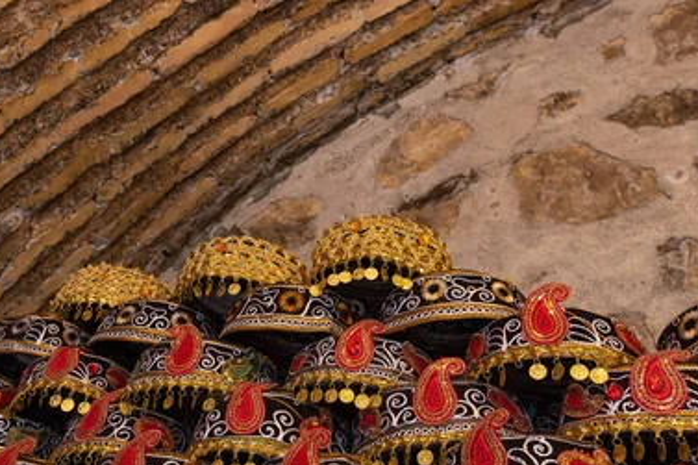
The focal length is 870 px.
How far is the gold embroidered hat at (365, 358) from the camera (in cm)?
138.2
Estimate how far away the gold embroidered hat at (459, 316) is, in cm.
146.2
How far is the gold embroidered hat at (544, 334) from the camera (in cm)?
128.9
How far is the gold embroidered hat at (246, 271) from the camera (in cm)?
170.2
